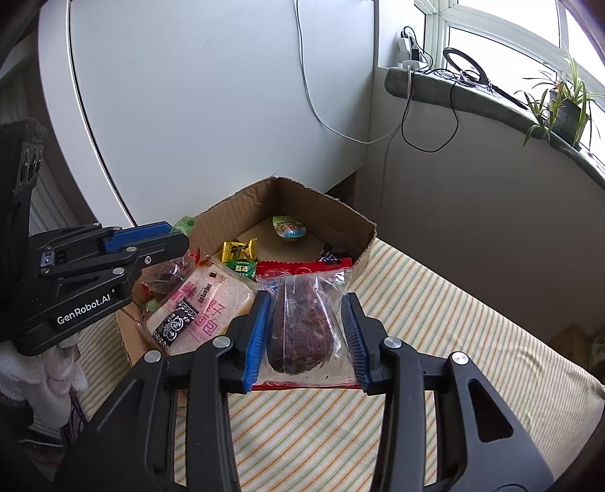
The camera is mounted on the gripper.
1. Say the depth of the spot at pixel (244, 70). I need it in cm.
Maybe 26.1 cm.
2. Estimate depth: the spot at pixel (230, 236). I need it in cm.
Somewhere near 29.8 cm.
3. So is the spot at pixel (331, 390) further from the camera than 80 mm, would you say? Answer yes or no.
yes
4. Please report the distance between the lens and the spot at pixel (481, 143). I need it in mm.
The spot at pixel (481, 143) sits about 391 mm away.
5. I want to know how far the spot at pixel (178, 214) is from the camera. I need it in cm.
The camera is 30.3 cm from the spot at pixel (178, 214).
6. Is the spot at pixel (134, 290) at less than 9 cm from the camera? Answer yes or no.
no
